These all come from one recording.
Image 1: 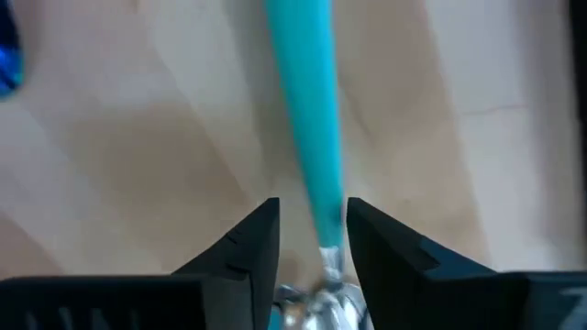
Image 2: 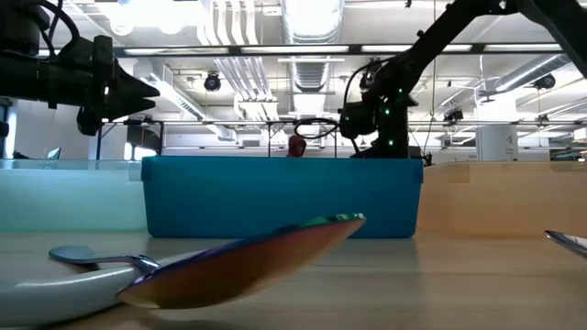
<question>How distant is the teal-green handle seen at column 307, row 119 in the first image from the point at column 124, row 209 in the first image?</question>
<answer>3.0 inches</answer>
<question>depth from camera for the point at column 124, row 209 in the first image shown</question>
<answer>4.4 inches</answer>
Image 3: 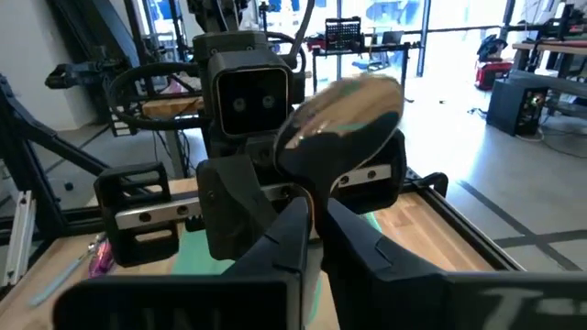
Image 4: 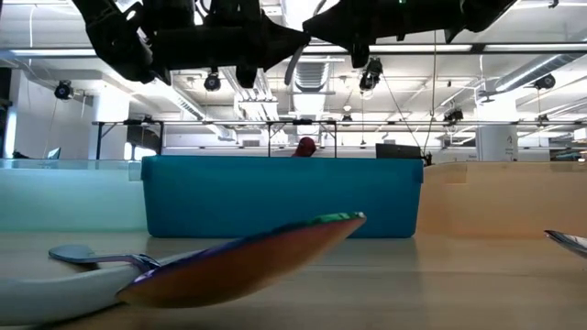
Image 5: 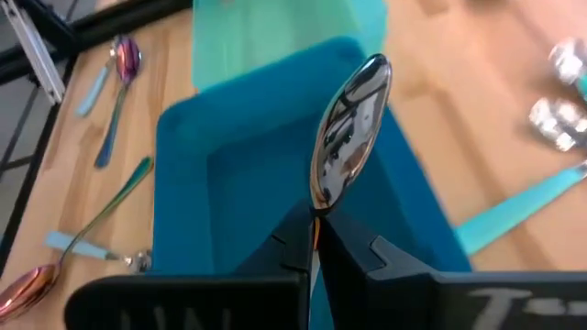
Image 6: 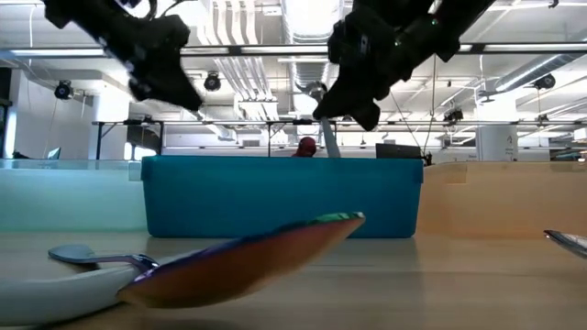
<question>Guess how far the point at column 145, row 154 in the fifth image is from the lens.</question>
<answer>13.6 inches</answer>
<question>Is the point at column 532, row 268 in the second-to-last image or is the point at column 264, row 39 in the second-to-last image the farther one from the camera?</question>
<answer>the point at column 264, row 39 in the second-to-last image</answer>
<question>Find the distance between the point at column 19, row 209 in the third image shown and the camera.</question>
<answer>19.8 inches</answer>
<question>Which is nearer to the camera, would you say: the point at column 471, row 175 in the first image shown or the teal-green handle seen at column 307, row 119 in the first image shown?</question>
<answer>the teal-green handle seen at column 307, row 119 in the first image shown</answer>
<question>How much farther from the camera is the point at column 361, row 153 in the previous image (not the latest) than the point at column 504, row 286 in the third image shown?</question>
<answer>2.1 inches</answer>
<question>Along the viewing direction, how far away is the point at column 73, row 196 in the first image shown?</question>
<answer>4.2 inches</answer>
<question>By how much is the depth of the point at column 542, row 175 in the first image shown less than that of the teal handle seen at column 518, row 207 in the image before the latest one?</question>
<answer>2.5 inches</answer>
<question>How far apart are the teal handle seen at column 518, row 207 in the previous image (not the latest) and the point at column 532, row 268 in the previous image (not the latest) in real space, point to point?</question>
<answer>1.6 inches</answer>
